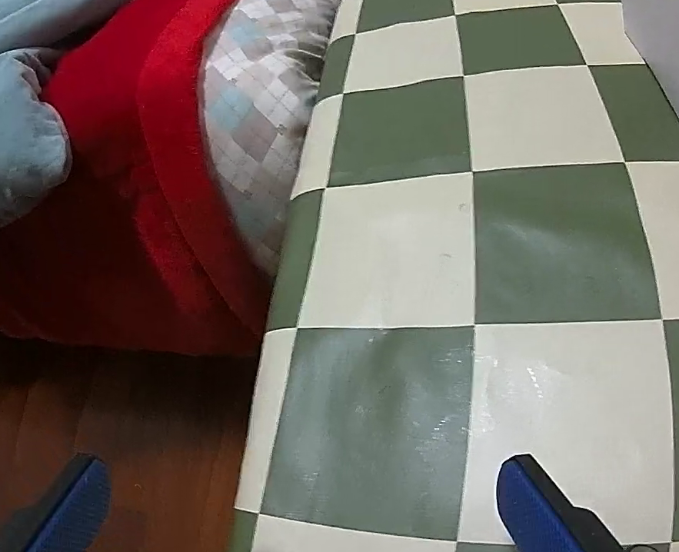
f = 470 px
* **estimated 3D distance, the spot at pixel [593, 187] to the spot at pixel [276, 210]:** 22.1 centimeters
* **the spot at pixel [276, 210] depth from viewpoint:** 33.7 centimeters
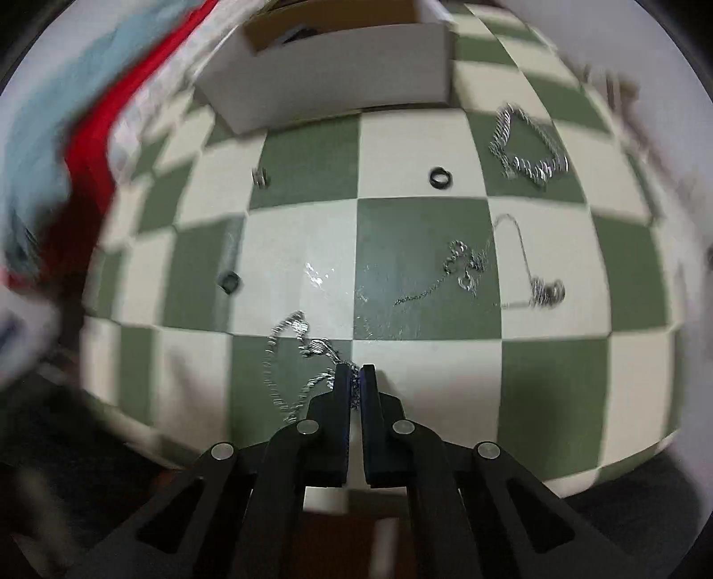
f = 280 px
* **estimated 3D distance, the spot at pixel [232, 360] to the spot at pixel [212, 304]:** 3.8 centimeters
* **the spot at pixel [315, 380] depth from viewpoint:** 13.3 centimeters
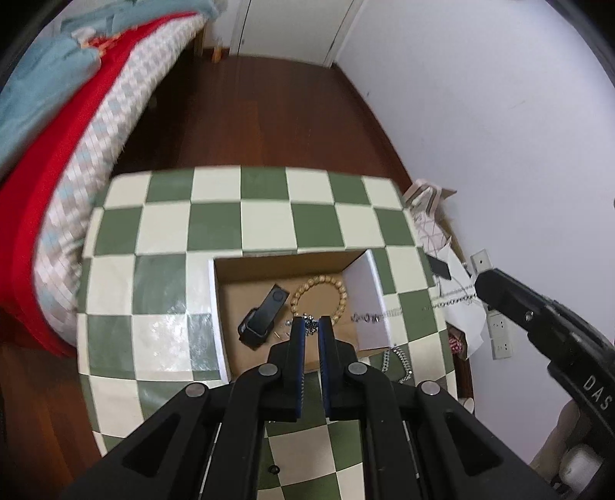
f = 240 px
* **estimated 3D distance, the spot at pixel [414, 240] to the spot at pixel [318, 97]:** 138.1 centimeters
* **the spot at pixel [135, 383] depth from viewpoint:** 18.5 centimeters
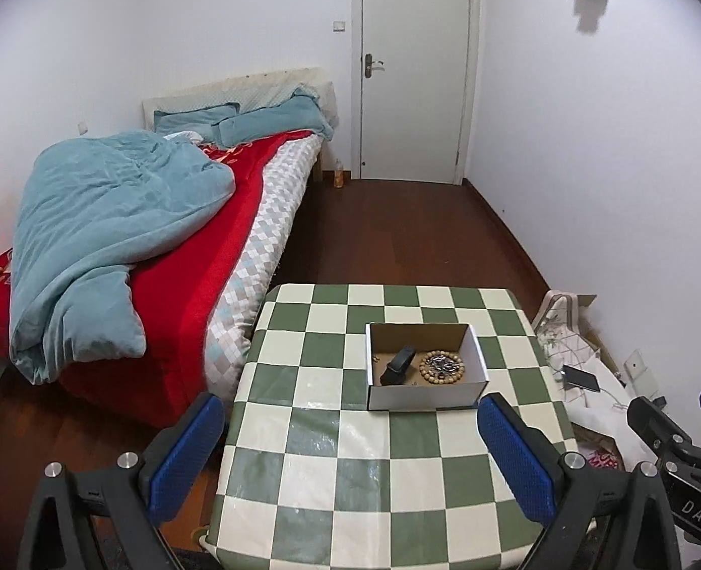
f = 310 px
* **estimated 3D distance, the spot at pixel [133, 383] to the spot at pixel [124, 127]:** 231.4 centimeters
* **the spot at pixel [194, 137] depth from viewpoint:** 163.9 centimeters
